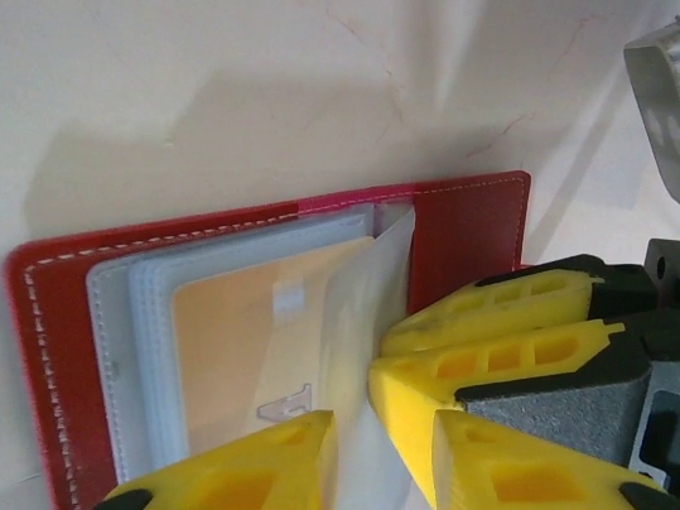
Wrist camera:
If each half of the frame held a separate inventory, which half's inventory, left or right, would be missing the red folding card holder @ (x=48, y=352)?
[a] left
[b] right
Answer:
[b]
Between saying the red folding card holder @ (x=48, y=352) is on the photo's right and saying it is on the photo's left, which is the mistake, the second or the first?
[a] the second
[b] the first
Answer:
[b]
